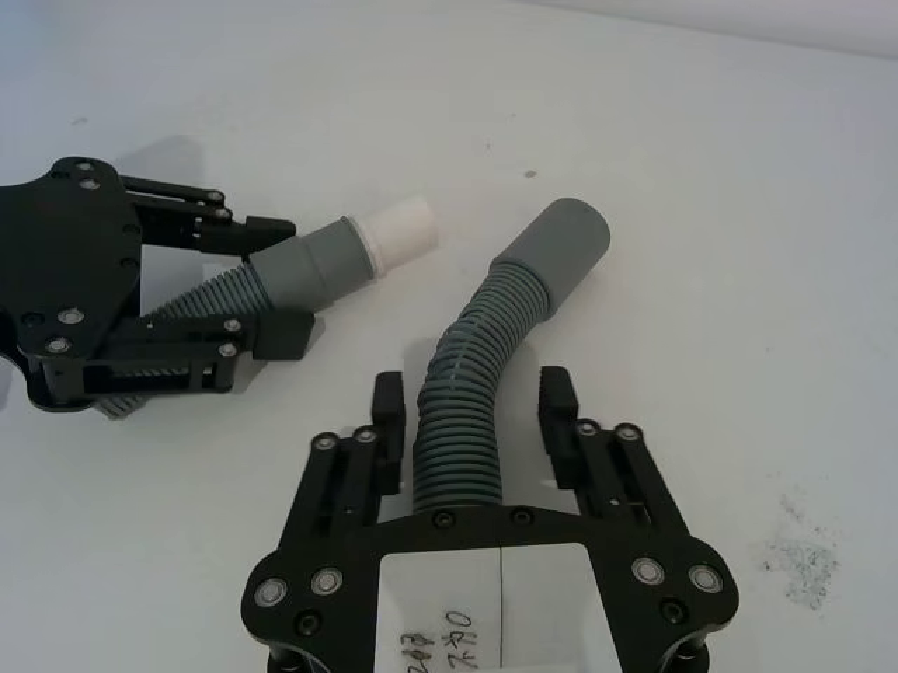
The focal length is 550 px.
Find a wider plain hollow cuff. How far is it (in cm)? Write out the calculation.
Location: (561, 243)
Endpoints: (530, 224), (583, 278)
Size in the image = sqrt((583 - 530)^2 + (278 - 224)^2) = 76 px
Physical size: about 2.4 cm
Distance = focal length * physical size / size in the image = 550 * 2.4 / 76 = 17.4 cm
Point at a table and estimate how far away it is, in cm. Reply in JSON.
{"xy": [793, 562], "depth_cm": 14.4}
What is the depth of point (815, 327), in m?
0.193
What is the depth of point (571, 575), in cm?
10.4
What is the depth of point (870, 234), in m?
0.218
